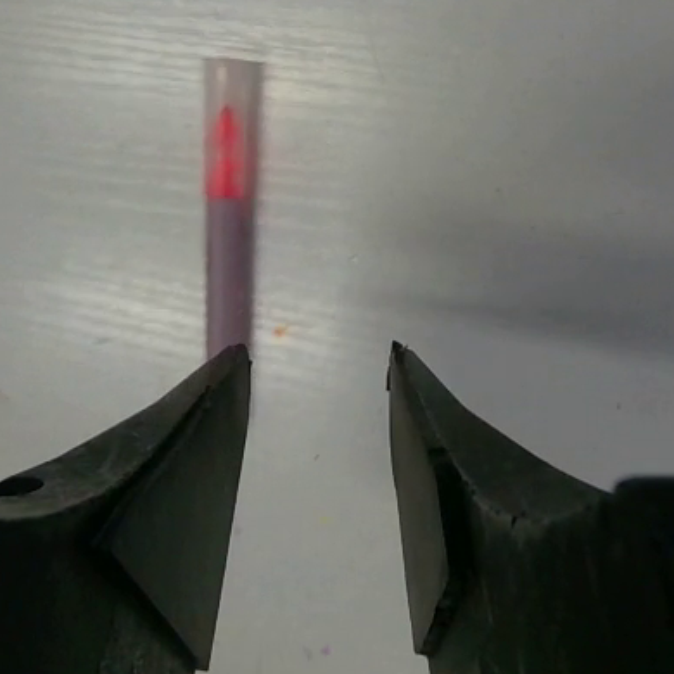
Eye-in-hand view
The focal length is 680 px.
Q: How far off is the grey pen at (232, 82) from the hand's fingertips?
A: Around 8.3 centimetres to the grey pen at (232, 82).
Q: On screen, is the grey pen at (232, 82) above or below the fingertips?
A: The grey pen at (232, 82) appears above the fingertips in the picture.
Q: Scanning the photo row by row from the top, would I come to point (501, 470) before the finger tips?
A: No.
